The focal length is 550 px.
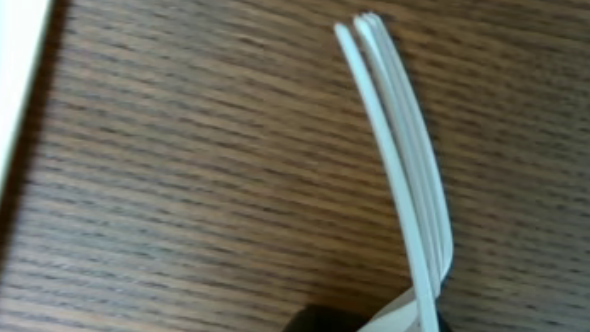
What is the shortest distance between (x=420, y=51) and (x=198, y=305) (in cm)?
5.7

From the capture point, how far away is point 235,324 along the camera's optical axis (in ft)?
0.330

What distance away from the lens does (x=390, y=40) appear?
0.270 feet

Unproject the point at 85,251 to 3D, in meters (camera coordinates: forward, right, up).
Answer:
(0.097, -0.034, -0.014)

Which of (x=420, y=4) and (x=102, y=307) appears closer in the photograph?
(x=420, y=4)

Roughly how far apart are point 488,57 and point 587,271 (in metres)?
0.044

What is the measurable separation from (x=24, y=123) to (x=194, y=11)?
32 mm

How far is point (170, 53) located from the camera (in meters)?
0.086

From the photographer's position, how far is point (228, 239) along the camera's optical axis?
3.75 inches

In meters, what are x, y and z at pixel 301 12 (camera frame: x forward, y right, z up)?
(0.082, 0.001, 0.023)

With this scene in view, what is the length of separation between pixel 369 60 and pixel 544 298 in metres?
0.054

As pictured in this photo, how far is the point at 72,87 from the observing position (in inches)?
3.48

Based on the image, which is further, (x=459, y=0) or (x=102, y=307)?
(x=102, y=307)

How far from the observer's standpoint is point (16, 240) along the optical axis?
0.097m

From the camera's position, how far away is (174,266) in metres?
0.097

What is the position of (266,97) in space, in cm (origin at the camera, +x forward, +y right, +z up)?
(8.7, -0.4, 1.1)

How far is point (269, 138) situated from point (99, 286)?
0.039 m

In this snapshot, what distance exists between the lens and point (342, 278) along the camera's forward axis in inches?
3.80

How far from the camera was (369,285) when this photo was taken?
0.097m
